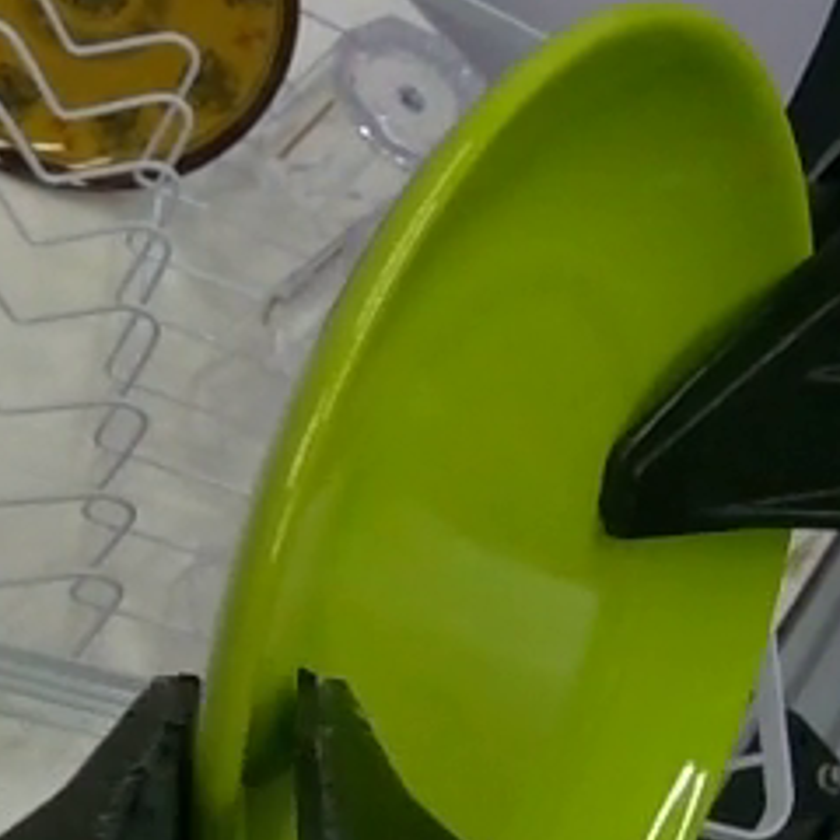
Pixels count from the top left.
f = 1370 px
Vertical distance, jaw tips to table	0.292 metres.
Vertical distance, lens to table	0.423 metres.
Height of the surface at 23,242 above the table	0.000 metres.
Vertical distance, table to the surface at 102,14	0.075 metres.
